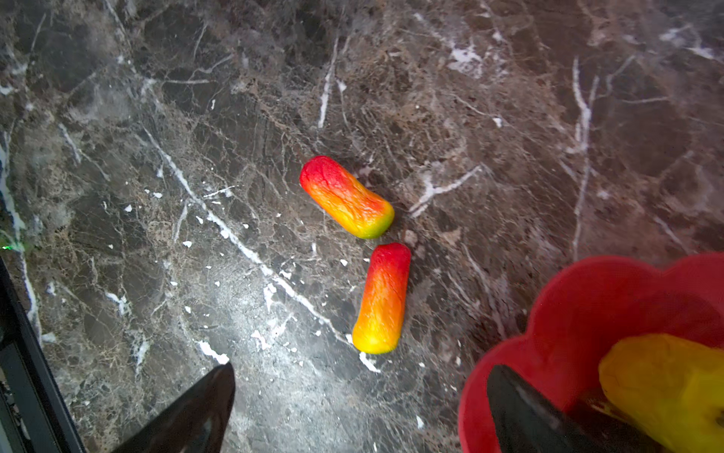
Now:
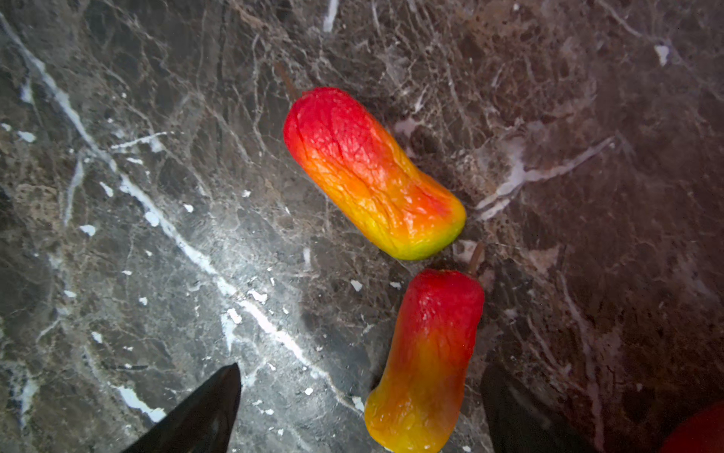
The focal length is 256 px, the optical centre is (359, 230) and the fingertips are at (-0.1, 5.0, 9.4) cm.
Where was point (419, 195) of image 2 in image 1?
[367, 201]
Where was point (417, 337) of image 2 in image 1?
[373, 275]
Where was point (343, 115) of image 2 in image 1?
[328, 167]
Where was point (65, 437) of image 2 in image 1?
[163, 380]
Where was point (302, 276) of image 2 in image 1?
[312, 260]
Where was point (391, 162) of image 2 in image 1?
[352, 187]
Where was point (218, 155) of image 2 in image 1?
[263, 195]
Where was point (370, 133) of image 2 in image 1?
[340, 174]
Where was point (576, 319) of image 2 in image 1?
[477, 271]
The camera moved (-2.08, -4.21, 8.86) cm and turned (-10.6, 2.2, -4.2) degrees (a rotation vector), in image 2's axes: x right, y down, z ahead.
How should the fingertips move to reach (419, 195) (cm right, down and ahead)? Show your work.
Match in image 1: (367, 201)
Lens distortion: small
Without the rotation = (367, 201) rotated by (10.6, -2.2, 4.2) degrees = (361, 152)
Disparity in x = 361 - 419 = -58 px
Pixels from centre = 361 - 359 = 2 px
Depth = (focal length × move right - pixels from centre × move ahead) / disparity = (256 × (-2.08) - 2 × 8.86) / (-58) = (-532.48 - 17.72) / (-58) = -550.2 / (-58) = 9.5 cm
Right of the camera = (x - centre x) × depth / focal length = (419 - 359) × 9.5 / 256 = 2.2 cm
Down from the camera = (y - centre y) × depth / focal length = (195 - 230) × 9.5 / 256 = -1.3 cm
Offset = (right, down, depth) - fingertips = (2.2, -1.3, 9.5) - (-0.1, 5.0, 9.4) = (2.3, -6.3, 0.1) cm
Between the fingers? no
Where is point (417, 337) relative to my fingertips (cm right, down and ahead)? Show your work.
Match in image 1: (373, 275)
Lens distortion: small
Without the rotation = (373, 275) rotated by (10.6, -2.2, 4.2) degrees = (361, 228)
Disparity in y = 228 - 337 = -109 px
Pixels from centre = 228 - 230 = -2 px
Depth = (focal length × move down - pixels from centre × move ahead) / disparity = (256 × (-4.21) - (-2) × 8.86) / (-109) = (-1077.76 - (-17.72)) / (-109) = -1060.04 / (-109) = 9.7 cm
Right of the camera ≈ 2.2 cm
Down from the camera ≈ 3.8 cm
Offset = (right, down, depth) - fingertips = (2.2, 3.8, 9.7) - (-0.1, 5.0, 9.4) = (2.3, -1.2, 0.3) cm
Between the fingers? maybe
